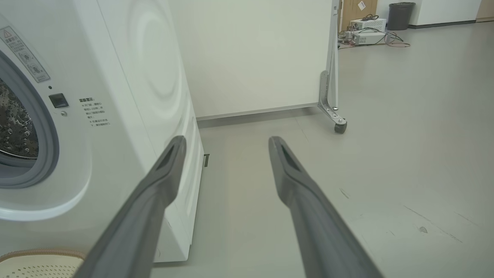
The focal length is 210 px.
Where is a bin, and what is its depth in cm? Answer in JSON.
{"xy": [399, 13], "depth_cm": 352.6}
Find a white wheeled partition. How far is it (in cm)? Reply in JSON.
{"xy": [333, 76], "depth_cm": 107.0}
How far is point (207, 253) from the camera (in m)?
0.592
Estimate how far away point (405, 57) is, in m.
1.926
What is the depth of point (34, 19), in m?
0.251
